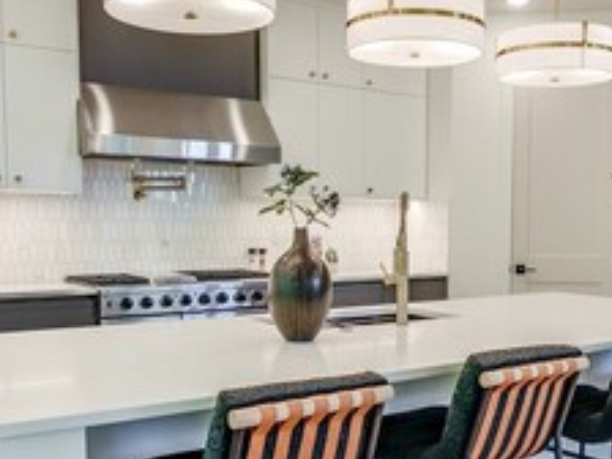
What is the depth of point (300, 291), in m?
2.518
